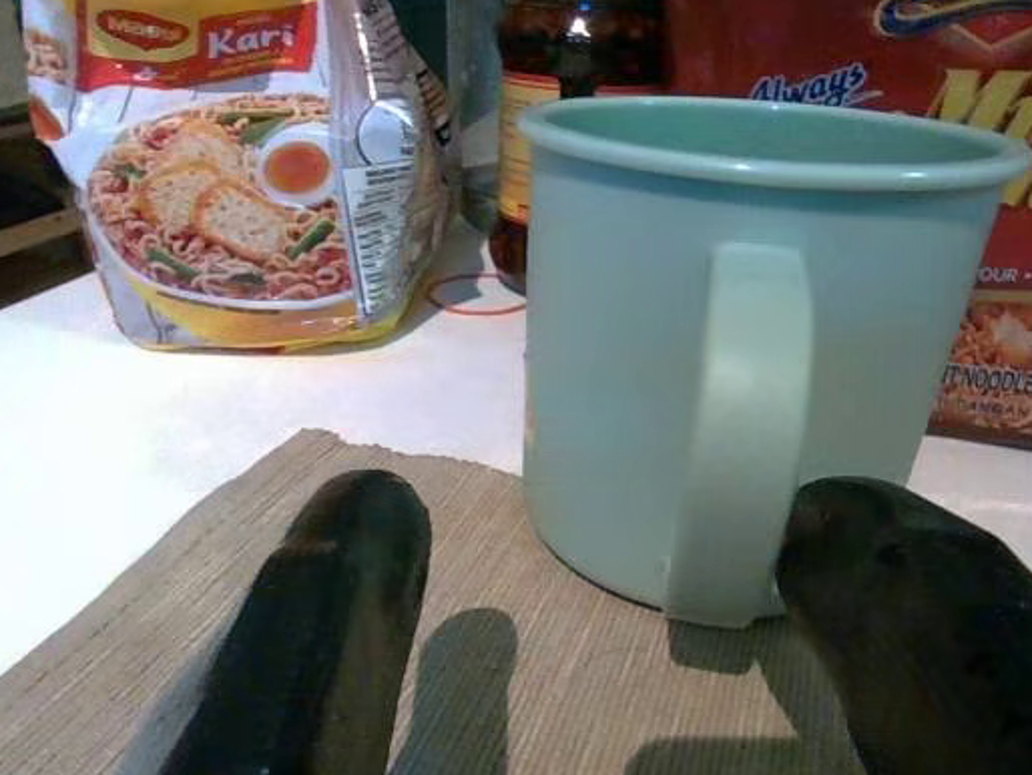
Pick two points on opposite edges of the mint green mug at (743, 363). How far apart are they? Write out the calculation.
Actual span ≈ 6.7 cm
Edges: (527, 345), (941, 381)
Apparent span = √((941 − 527)² + (381 − 345)²) = 416 px
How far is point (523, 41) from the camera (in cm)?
25.1
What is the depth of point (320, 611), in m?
0.070
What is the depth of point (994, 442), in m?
0.203
